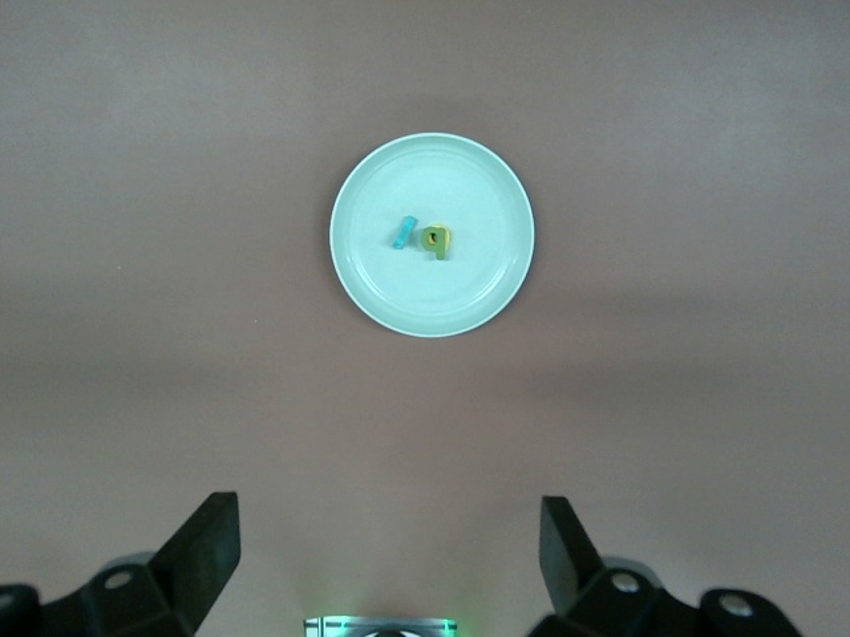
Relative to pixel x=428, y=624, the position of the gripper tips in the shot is higher.
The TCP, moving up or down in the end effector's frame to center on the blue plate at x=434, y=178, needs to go 15.8 cm up.
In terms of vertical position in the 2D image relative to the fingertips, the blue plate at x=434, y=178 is further up.
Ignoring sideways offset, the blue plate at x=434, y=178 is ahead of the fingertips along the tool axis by 35.8 cm.
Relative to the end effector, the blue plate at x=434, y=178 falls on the right.
